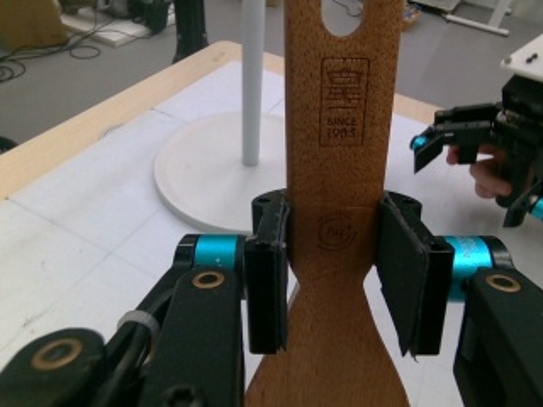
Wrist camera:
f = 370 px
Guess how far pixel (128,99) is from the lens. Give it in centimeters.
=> approximately 54.6 centimeters
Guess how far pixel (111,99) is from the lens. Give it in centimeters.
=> approximately 54.7 centimeters
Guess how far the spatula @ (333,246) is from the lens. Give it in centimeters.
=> approximately 9.9 centimeters
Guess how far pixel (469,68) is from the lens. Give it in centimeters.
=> approximately 218.9 centimeters
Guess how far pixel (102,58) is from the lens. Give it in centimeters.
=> approximately 195.1 centimeters
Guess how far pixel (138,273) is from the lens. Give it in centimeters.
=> approximately 32.1 centimeters
